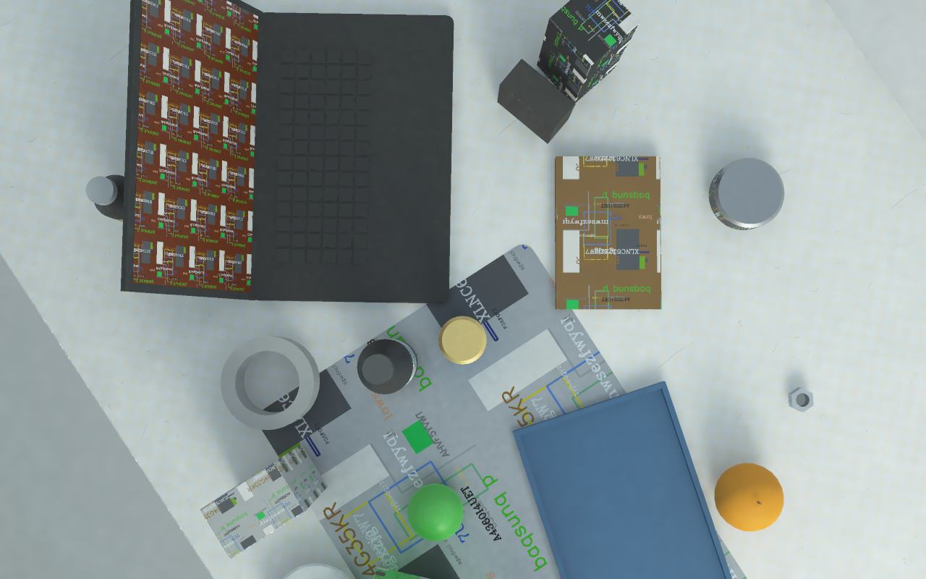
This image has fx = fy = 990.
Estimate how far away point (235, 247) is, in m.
1.172
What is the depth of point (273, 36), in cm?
122.3
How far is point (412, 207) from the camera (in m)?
1.213
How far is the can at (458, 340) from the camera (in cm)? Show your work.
Real size ≈ 5.2 cm
Opposite edges: (438, 340), (486, 340)
Size in the image = 486 - 438 = 48 px
Distance = focal length · real size / size in the image = 990 · 5.2 / 48 = 107.2 cm
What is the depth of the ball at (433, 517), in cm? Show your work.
Real size ≈ 6.5 cm
Opposite edges: (426, 539), (444, 485)
Size in the image = √((444 - 426)² + (539 - 485)²) = 57 px
Distance = focal length · real size / size in the image = 990 · 6.5 / 57 = 112.9 cm
